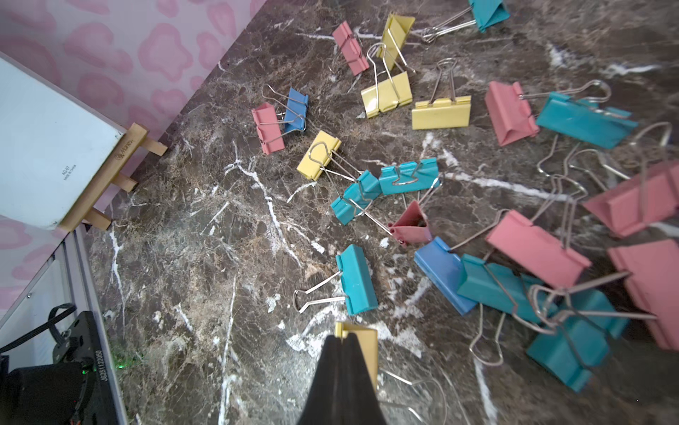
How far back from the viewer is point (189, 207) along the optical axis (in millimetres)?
348

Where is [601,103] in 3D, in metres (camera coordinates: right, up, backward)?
(0.208, 0.081, -0.187)

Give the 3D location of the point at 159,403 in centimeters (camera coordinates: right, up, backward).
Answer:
(-19.0, -18.9, -25.3)

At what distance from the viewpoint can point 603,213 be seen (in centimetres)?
15.7

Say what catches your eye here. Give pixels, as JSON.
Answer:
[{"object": "pale yellow folded-metal binder clip", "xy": [364, 343]}]

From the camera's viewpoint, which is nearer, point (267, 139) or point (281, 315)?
point (281, 315)

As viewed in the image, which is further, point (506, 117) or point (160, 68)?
point (160, 68)

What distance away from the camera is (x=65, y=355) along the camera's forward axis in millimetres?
314

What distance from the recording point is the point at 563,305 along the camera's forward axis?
5.59 inches

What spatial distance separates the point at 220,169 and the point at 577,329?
394 millimetres

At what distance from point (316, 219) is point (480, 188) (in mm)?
155

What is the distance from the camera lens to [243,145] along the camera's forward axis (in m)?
0.347

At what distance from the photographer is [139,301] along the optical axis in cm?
32.1

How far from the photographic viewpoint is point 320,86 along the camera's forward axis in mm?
324

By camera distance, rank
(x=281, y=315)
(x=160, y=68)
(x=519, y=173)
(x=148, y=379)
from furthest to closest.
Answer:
1. (x=160, y=68)
2. (x=148, y=379)
3. (x=281, y=315)
4. (x=519, y=173)

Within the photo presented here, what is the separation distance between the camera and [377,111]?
0.263m

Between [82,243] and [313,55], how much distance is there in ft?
1.704

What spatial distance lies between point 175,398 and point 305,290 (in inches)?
6.95
